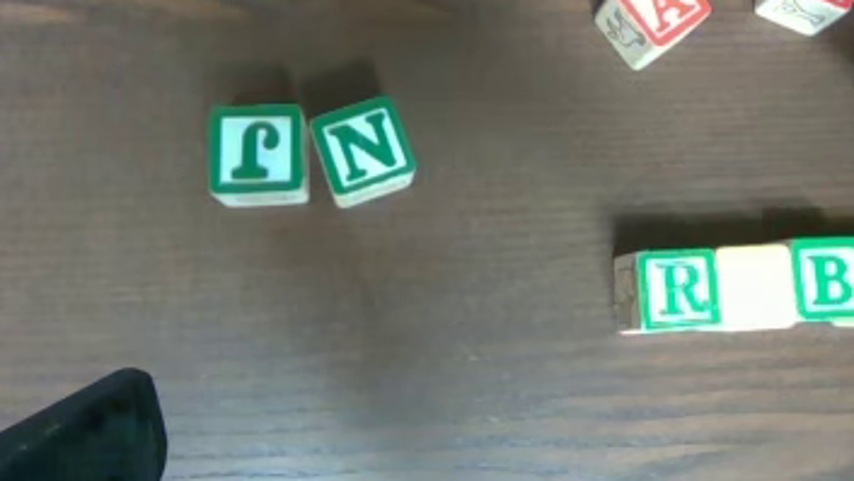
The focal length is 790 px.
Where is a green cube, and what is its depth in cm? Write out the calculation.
Position in the image: (257, 153)
Opposite edges: (255, 108), (260, 204)
Apparent span = √((260 - 255)² + (204 - 108)²) = 96 px
Physical span ≈ 3.3 cm
Depth = focal length · physical span / apparent span = 790 · 3.3 / 96 = 27.2 cm
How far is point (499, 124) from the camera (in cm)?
31.2
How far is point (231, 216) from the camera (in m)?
0.28
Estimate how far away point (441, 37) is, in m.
0.32
